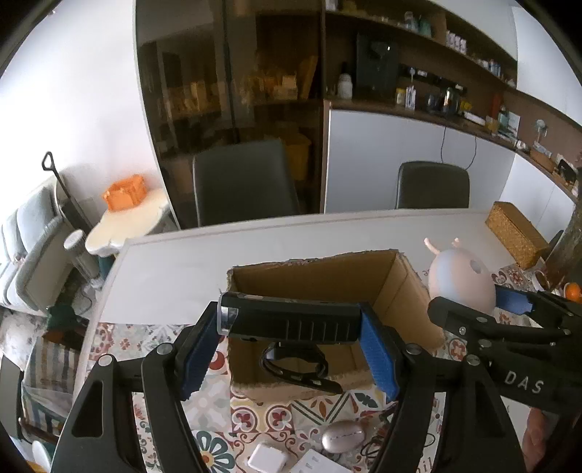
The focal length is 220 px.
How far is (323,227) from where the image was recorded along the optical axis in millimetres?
576

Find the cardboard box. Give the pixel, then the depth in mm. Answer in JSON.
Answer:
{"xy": [386, 280], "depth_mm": 322}

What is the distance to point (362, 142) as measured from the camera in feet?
2.979

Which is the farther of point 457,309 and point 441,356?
point 441,356

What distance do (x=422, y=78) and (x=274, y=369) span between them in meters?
1.708

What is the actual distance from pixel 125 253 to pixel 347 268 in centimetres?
60.0

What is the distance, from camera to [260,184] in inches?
33.20

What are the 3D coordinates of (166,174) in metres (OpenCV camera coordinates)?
(-0.660, -0.392, 1.033)

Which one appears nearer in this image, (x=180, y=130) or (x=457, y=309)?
(x=457, y=309)

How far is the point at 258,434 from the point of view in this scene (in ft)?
0.779

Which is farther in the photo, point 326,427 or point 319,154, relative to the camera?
point 319,154

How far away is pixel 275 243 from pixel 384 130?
78.8 centimetres

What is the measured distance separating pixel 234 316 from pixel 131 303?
45.9 centimetres

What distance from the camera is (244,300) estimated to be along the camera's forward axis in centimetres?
10.2

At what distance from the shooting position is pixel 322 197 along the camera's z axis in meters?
1.145

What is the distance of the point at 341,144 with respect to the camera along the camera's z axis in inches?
35.86

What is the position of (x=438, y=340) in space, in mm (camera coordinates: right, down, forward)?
(166, 103, 191)

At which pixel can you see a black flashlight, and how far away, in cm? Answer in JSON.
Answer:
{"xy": [287, 320], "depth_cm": 9.9}

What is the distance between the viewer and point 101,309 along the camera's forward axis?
38.4 cm
